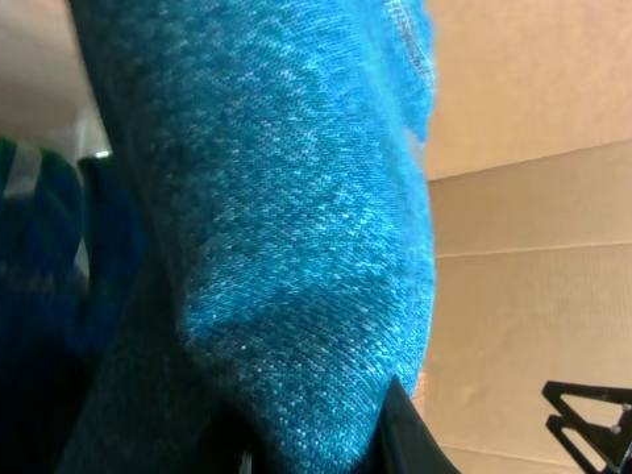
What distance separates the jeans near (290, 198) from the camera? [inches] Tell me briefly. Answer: 2.9 inches.
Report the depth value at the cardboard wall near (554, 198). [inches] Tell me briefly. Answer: The cardboard wall near (554, 198) sits about 32.3 inches away.
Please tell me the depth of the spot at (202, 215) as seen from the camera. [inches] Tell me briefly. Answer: I'd estimate 2.8 inches.
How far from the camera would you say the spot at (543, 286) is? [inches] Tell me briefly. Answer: It's about 32.3 inches away.
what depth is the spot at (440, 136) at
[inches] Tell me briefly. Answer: Somewhere near 29.0 inches.
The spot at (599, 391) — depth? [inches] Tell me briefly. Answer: Estimated at 14.3 inches.
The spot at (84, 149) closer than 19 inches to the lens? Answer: Yes.
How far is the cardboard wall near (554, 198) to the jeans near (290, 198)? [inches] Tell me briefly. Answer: approx 34.8 inches
